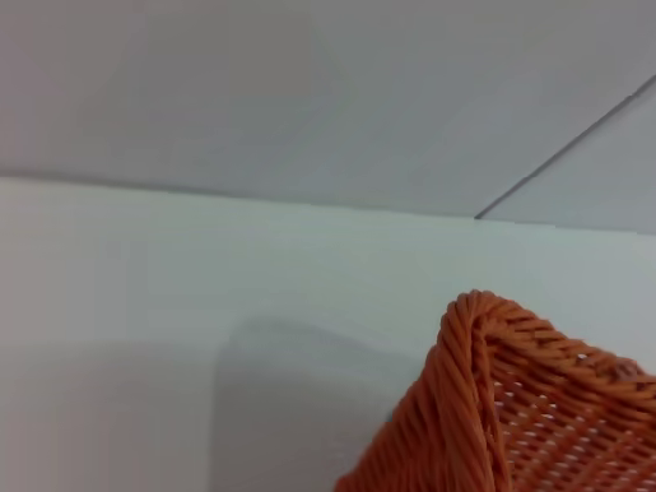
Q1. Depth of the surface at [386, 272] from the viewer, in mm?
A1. 392 mm.

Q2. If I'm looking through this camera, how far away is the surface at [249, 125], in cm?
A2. 31.0 cm.

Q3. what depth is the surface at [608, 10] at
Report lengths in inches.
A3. 12.7 in.

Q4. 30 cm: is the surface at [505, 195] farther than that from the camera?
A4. Yes.

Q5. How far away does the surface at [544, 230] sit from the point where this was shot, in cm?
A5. 50.4 cm.

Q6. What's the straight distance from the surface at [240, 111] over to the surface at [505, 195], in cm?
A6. 20.2 cm.

